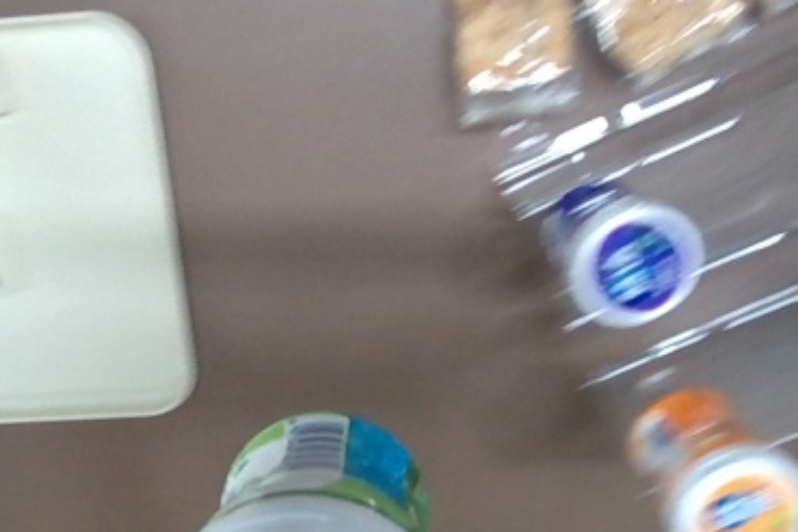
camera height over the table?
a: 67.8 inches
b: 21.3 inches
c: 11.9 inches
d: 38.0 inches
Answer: b: 21.3 inches
